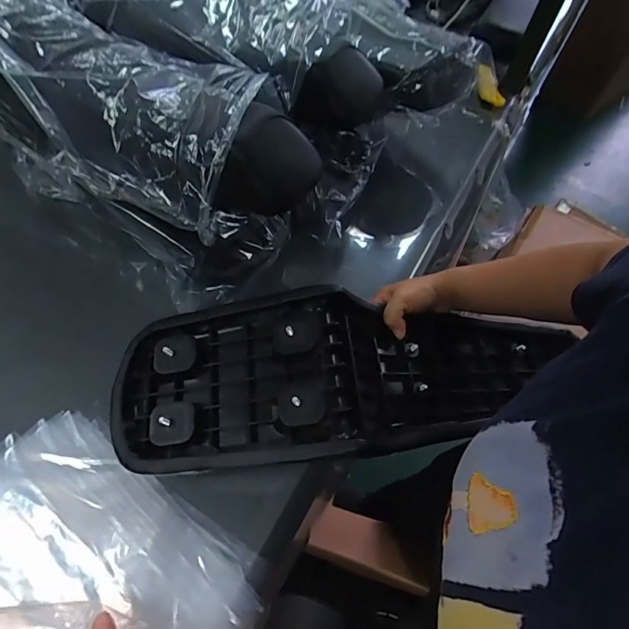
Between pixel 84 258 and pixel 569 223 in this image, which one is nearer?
pixel 84 258

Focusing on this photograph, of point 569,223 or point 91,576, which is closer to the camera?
point 91,576

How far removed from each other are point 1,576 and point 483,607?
46.5 centimetres

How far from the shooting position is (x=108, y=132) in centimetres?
48.2

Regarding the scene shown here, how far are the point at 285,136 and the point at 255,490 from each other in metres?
0.447

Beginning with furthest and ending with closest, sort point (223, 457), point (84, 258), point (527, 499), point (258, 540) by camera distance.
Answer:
1. point (84, 258)
2. point (258, 540)
3. point (223, 457)
4. point (527, 499)

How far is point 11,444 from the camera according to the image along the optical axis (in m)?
0.488

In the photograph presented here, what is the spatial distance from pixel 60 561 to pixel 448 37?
0.835 meters

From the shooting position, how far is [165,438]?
17.41 inches

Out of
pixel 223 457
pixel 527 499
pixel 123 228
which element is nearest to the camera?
pixel 527 499

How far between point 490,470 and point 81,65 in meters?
0.622

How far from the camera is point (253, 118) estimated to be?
49.1 cm

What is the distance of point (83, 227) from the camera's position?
76.1cm

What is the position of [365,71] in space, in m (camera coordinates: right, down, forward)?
(0.074, -0.351, 0.611)

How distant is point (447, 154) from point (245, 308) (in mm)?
592

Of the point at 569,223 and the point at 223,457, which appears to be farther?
the point at 569,223

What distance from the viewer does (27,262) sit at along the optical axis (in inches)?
28.35

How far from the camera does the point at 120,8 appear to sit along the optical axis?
61.0 centimetres

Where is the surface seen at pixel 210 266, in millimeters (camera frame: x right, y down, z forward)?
(-138, -64, 562)

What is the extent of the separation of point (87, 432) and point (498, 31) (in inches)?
47.05

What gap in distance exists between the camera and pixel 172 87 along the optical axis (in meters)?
0.480

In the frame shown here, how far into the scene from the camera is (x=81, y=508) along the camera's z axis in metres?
0.464

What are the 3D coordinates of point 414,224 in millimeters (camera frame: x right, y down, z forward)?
(216, -195, 914)
